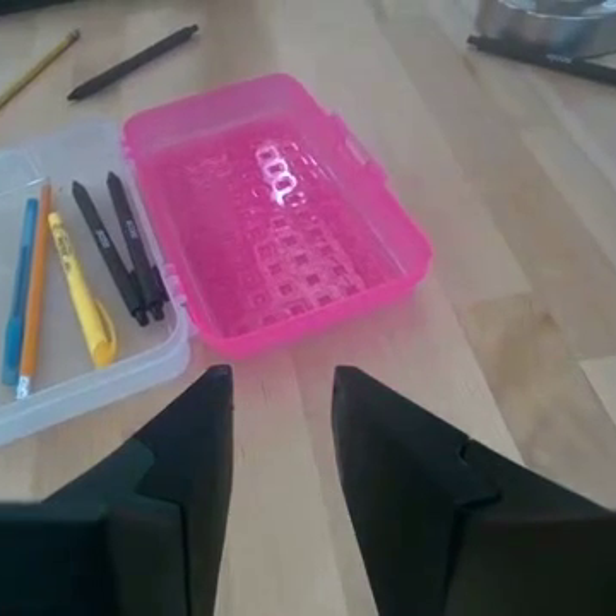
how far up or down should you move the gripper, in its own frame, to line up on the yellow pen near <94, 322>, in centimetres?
It's 6.2 cm down.
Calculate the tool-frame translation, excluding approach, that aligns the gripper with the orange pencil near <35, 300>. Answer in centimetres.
It's 13.2 cm left and 5.9 cm down.
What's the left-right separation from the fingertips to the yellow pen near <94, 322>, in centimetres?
Looks like 8.9 cm left.
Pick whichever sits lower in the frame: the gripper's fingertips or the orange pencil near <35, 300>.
In the frame, the gripper's fingertips appear lower than the orange pencil near <35, 300>.
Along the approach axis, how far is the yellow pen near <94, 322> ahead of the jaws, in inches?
7.6 in forward.
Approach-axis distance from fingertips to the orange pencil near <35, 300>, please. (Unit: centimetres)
Roughly 22.2 cm.
